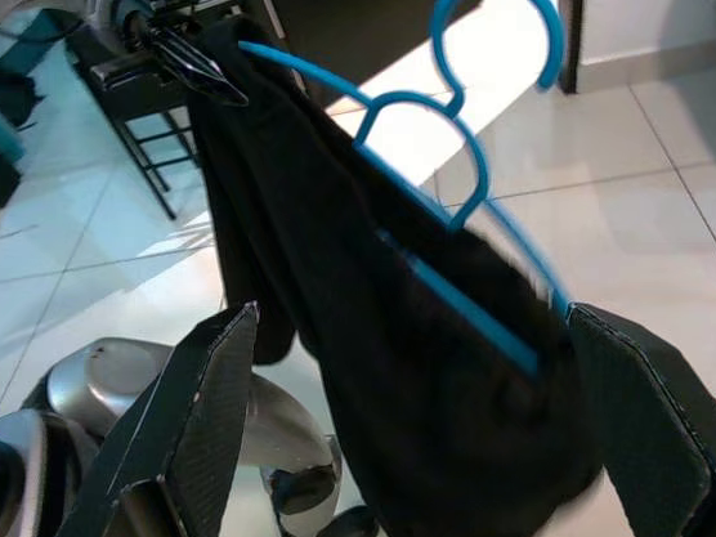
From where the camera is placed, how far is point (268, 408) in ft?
1.601

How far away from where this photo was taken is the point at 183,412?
7.7 cm

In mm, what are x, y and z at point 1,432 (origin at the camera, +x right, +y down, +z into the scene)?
(-219, 101, 331)

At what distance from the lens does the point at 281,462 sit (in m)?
0.538

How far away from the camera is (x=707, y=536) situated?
7.0 centimetres

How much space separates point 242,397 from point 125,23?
1.069ft

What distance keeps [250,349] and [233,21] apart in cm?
27.2

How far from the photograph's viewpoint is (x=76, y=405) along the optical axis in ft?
1.260

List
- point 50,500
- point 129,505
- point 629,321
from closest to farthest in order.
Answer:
point 129,505 < point 629,321 < point 50,500

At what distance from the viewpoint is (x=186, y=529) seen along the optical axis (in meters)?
0.073

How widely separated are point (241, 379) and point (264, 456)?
0.448 meters

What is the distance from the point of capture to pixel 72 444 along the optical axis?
0.348 m

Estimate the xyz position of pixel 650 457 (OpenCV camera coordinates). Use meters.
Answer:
(0.045, 0.029, 0.079)

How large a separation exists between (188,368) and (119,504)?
23 millimetres

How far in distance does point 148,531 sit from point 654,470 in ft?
0.237

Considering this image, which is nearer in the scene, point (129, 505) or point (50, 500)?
point (129, 505)

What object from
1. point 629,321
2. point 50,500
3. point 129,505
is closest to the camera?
point 129,505

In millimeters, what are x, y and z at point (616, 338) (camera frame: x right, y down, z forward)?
(45, 12, 91)

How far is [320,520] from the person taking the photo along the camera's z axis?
2.076 ft

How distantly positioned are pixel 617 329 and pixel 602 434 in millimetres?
20

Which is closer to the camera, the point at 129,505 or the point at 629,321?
the point at 129,505

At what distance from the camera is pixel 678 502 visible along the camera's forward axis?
0.071 metres
